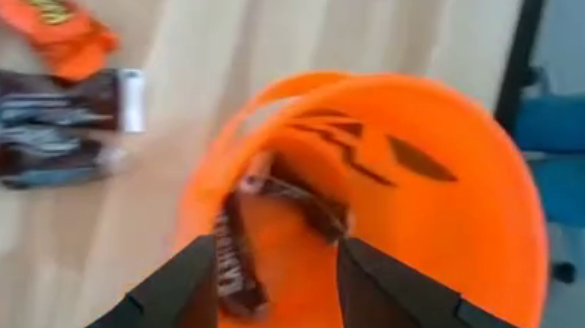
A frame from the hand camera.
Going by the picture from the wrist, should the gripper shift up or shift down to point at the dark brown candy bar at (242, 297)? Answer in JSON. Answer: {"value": "down"}
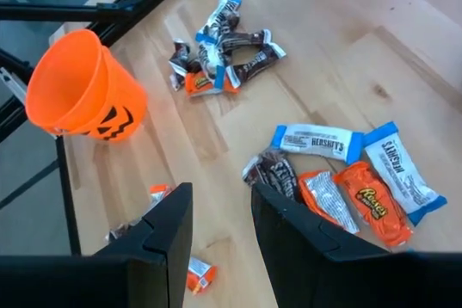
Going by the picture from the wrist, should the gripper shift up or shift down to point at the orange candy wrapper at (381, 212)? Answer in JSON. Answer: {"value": "down"}
